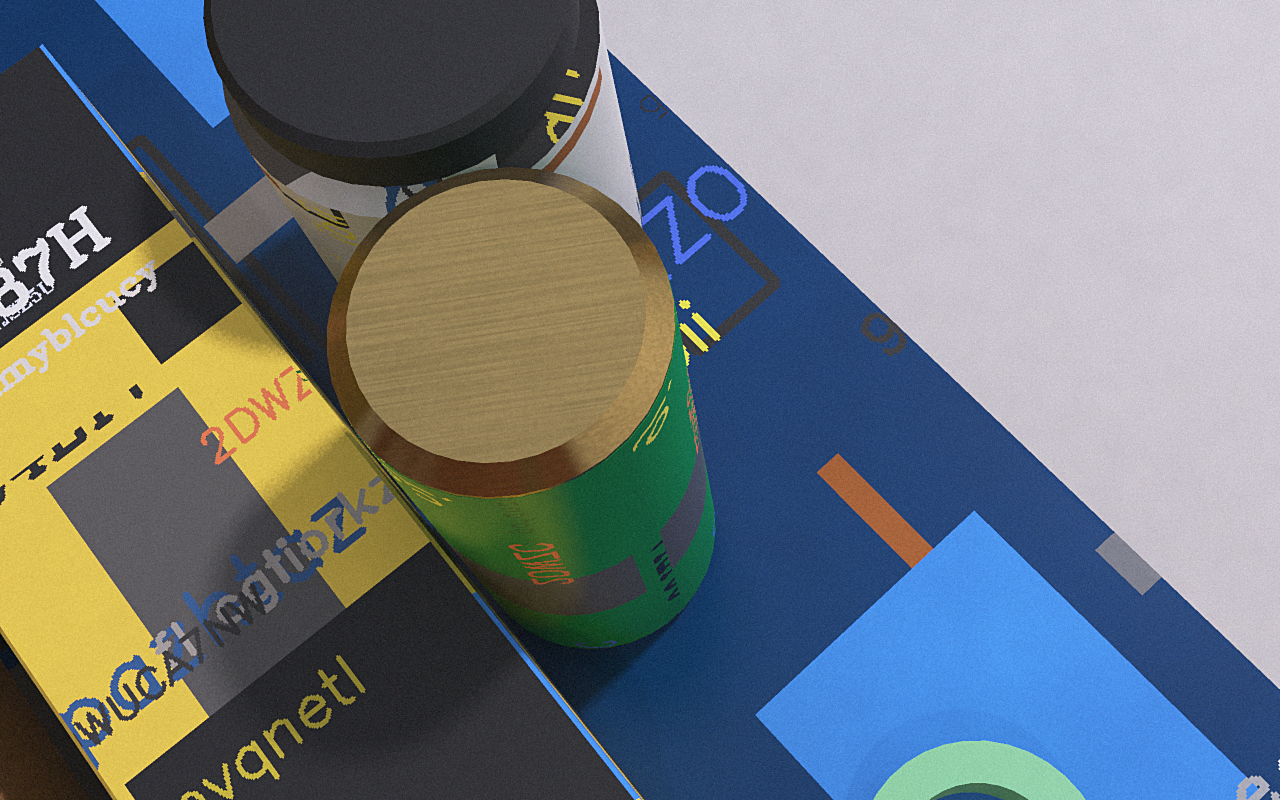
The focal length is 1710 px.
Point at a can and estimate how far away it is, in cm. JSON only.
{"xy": [532, 398], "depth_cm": 24.8}
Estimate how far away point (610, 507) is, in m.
0.27
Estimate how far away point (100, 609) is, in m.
0.30
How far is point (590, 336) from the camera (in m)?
0.25
